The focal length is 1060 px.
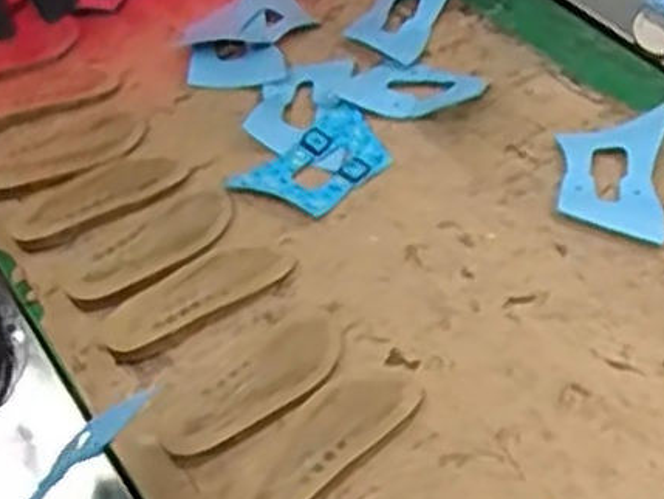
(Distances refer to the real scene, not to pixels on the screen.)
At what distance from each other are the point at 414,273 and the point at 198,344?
0.764ft

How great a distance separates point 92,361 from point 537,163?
1.757 feet

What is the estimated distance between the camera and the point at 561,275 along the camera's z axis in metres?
1.084

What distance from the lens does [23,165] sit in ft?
4.156

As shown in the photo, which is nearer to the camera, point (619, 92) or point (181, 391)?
point (181, 391)

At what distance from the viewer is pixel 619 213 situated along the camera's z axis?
111.9 centimetres

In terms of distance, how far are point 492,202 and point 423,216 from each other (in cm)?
8.0

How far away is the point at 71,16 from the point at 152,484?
691 mm

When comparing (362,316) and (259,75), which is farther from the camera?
(259,75)

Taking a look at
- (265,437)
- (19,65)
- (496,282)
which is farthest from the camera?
(19,65)

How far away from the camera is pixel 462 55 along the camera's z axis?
4.447 feet

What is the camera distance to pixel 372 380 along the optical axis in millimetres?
1011

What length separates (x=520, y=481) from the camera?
931 millimetres

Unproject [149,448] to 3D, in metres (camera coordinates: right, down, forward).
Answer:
(-0.168, 0.183, 0.977)

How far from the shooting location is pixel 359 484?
0.940 m

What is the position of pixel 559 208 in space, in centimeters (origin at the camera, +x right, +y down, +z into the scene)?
(24.6, -4.4, 113.9)

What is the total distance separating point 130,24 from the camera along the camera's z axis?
4.741 ft

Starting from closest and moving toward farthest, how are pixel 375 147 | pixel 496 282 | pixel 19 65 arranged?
pixel 496 282 → pixel 375 147 → pixel 19 65

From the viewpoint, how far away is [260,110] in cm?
128.1

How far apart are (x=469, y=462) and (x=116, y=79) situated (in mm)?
696

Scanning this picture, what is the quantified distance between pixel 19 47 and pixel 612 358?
85.3 centimetres

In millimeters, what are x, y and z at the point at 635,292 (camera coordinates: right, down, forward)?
(307, 43, 1061)
